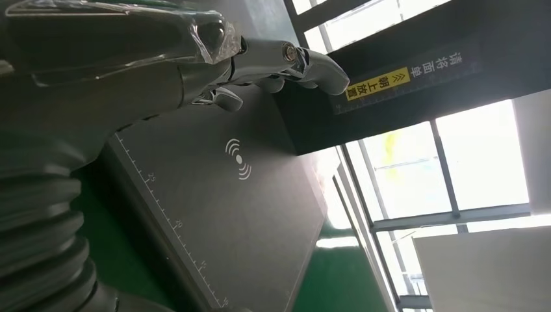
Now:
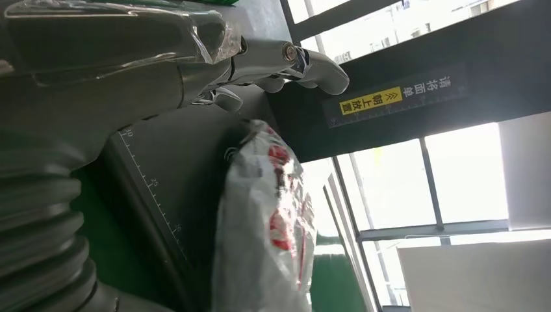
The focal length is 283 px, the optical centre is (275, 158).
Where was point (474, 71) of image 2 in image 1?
[486, 45]
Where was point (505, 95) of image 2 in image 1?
[523, 69]
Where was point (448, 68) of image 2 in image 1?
[458, 44]
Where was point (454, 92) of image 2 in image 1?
[466, 69]
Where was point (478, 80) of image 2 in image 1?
[492, 54]
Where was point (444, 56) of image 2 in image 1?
[454, 31]
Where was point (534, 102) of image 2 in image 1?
out of view
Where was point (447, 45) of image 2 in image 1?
[456, 18]
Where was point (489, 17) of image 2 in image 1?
out of view
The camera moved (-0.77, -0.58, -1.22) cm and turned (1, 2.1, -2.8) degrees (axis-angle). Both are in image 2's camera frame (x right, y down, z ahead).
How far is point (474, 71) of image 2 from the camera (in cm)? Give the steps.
In image 1: (486, 45)
Lens distortion: small
Corrected for the turn = (486, 45) rotated by (-1, -2.1, 2.8) degrees = (474, 63)
Disparity in y = 63 - 71 = -8 px, too small to triangulate
Depth by eye ≈ 35.1 cm
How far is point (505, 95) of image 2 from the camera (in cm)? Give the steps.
In image 1: (523, 69)
Lens distortion: small
Corrected for the turn = (523, 69) rotated by (-1, -2.1, 2.8) degrees = (508, 89)
Disparity in y = 89 - 95 = -6 px, too small to triangulate
Depth by eye ≈ 34.8 cm
